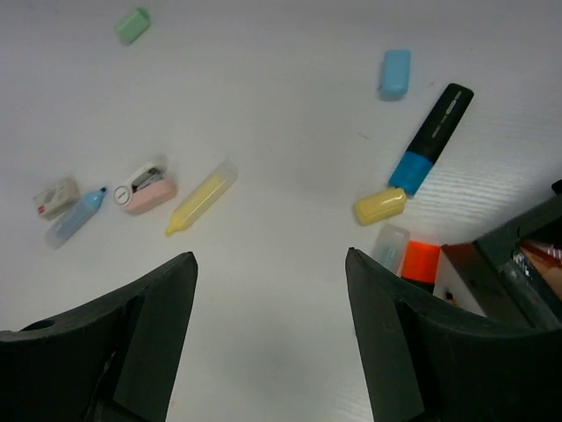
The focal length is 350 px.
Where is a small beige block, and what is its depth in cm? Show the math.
Location: (55, 197)
Opposite edges: (37, 211), (77, 186)
Size in pixels = sqrt((77 - 37)^2 + (211 - 186)^2) = 47 px
Real size: about 5.9 cm
Depth = focal length * real size / size in pixels = 350 * 5.9 / 47 = 43.9 cm
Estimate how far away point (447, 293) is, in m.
0.292
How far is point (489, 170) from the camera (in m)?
0.297
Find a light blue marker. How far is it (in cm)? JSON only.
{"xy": [76, 216], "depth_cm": 41.2}
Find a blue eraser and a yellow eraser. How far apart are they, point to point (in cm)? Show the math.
Blue eraser: at (395, 72), depth: about 31.5 cm
Yellow eraser: at (380, 205), depth: about 30.4 cm
Difference across the image: about 12.3 cm
Depth difference = 31.5 - 30.4 = 1.1 cm
Total distance = sqrt(difference across the image^2 + depth difference^2) = sqrt(12.3^2 + 1.1^2) = 12.3 cm
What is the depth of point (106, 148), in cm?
42.3
